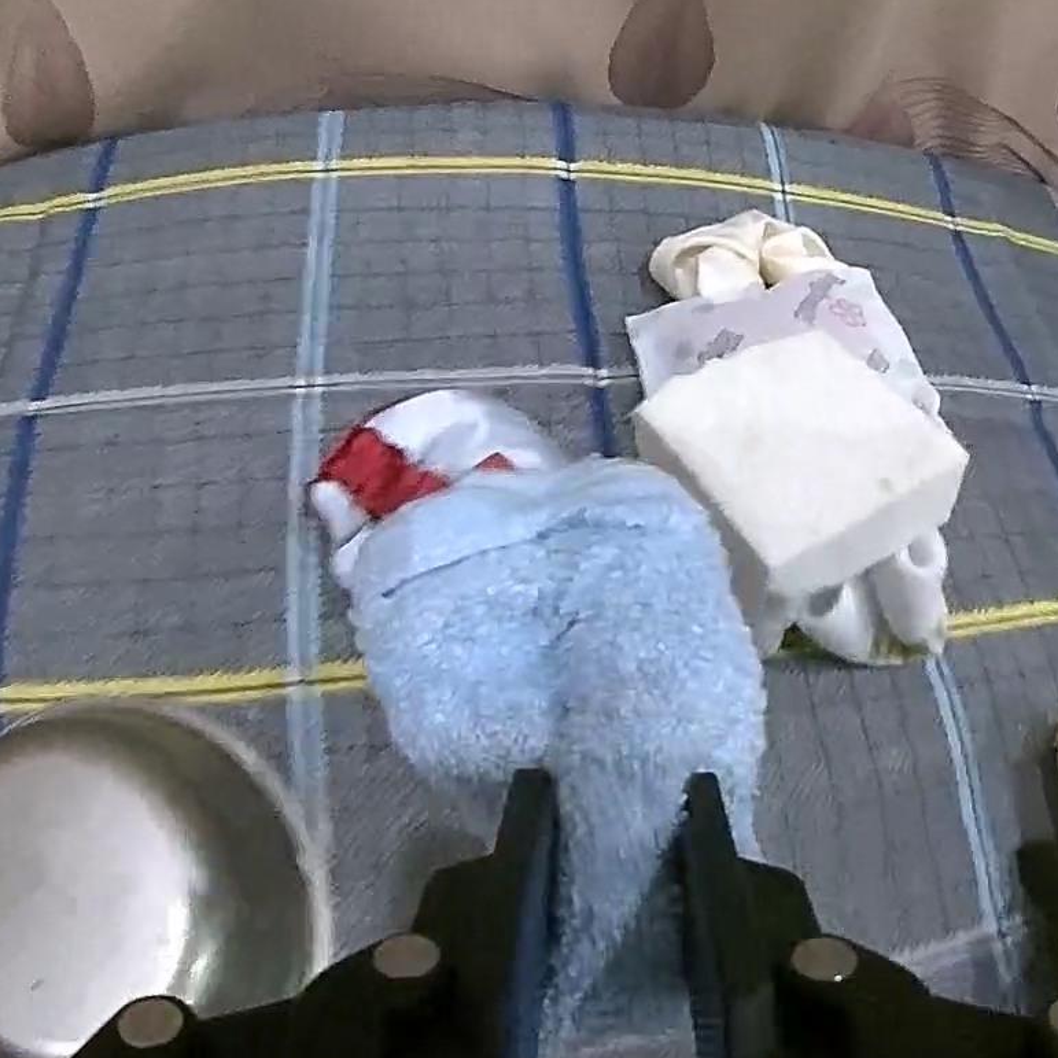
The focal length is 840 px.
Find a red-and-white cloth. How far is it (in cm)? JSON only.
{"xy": [408, 467], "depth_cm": 23.8}
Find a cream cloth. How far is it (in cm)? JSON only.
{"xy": [737, 254], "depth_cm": 31.1}
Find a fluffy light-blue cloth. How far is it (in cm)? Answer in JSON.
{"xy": [572, 638], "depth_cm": 14.0}
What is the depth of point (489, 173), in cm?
32.7
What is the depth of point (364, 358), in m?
0.284
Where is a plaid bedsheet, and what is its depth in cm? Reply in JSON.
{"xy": [78, 391], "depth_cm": 25.4}
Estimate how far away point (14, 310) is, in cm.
26.1
